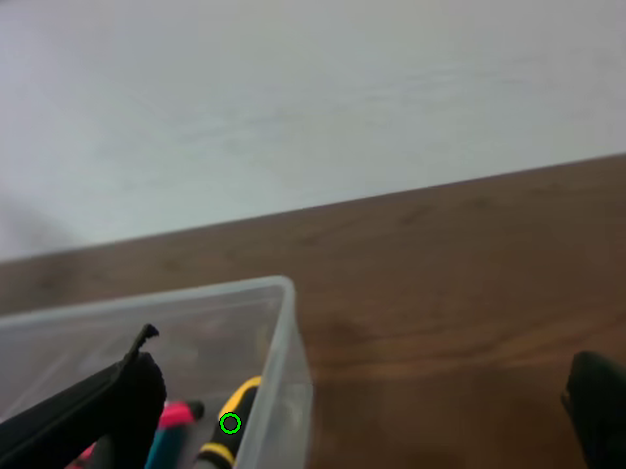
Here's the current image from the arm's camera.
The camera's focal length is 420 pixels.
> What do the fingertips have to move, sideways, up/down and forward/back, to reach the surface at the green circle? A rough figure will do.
9 centimeters to the left, then 16 centimeters down, then 13 centimeters forward
